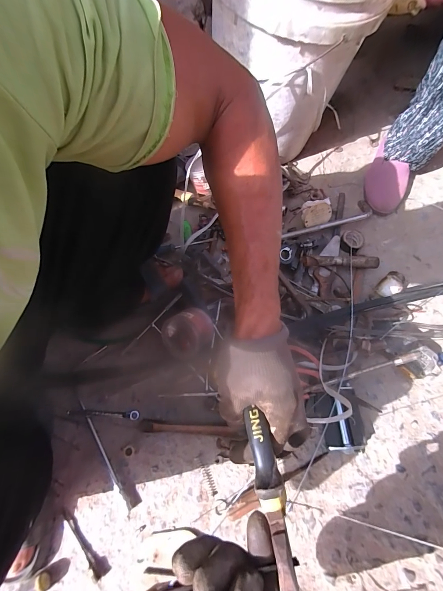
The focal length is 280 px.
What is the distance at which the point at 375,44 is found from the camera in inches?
34.77

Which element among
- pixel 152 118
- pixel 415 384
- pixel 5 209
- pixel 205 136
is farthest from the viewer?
pixel 415 384

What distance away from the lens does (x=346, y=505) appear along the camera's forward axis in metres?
0.479

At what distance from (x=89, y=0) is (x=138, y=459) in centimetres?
60.5

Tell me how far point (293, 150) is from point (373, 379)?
573 mm

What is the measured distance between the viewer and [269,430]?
0.258 metres

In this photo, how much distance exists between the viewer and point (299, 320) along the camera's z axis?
0.550 meters

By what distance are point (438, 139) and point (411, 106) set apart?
3.63 inches

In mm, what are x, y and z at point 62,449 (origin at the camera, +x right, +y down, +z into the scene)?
(-299, 289, 534)

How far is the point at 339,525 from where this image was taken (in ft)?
1.552

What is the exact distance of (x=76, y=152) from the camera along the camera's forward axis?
0.207m

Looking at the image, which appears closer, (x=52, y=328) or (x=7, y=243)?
(x=7, y=243)

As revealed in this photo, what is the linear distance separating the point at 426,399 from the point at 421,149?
0.527 m

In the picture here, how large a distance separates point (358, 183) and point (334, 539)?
75.6cm

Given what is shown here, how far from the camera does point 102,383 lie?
571 millimetres

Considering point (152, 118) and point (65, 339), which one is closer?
point (152, 118)

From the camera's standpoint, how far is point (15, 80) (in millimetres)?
141

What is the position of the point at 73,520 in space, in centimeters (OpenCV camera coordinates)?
(-25.9, 39.6, 50.2)

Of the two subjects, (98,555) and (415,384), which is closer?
(98,555)

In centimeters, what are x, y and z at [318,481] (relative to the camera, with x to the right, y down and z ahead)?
(17.2, 32.7, 49.4)

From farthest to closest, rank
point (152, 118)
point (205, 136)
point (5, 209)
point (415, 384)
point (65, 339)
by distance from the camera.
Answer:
point (65, 339), point (415, 384), point (205, 136), point (152, 118), point (5, 209)

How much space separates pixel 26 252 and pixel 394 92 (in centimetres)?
107.3

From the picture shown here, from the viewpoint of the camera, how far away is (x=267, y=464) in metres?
0.239
